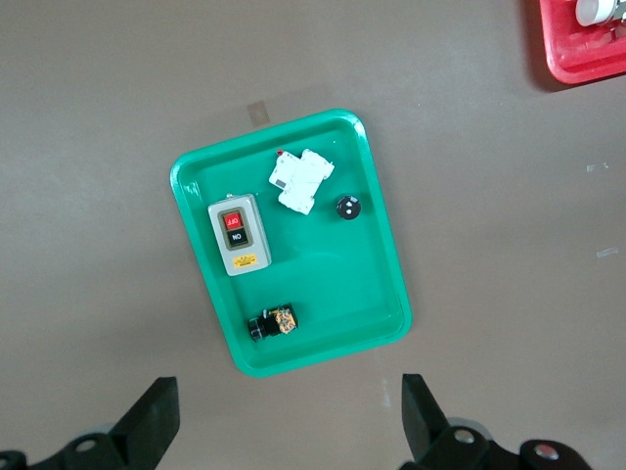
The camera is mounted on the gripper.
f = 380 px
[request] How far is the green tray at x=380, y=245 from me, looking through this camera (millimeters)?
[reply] 524
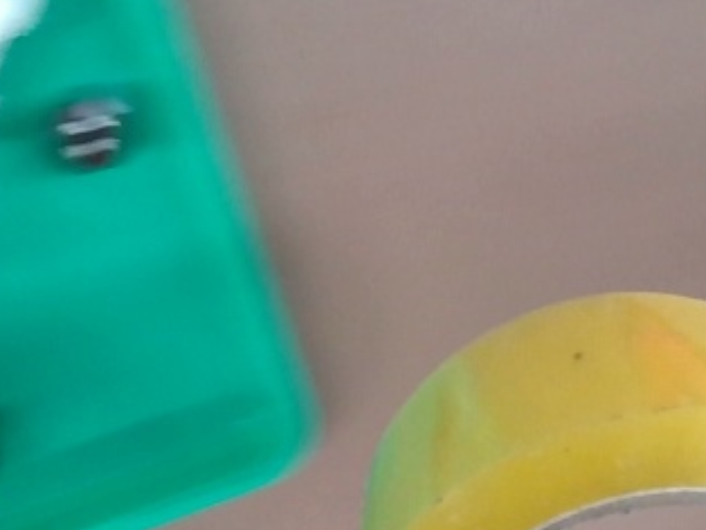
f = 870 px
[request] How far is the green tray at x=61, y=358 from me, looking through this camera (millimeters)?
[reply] 457
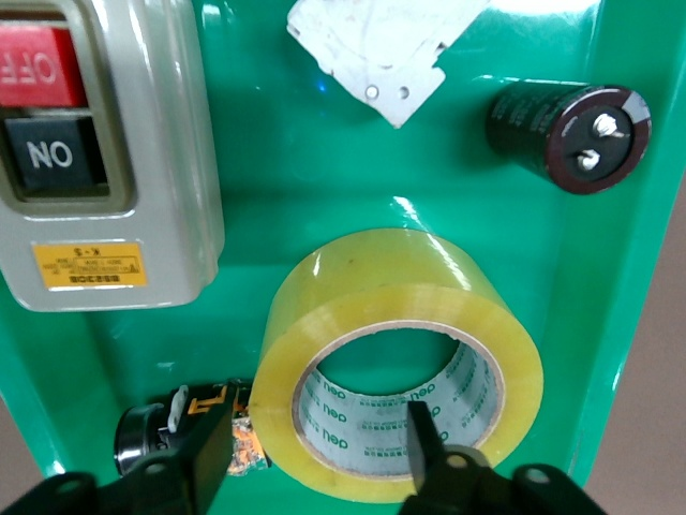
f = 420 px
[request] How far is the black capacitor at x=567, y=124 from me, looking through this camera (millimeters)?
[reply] 113
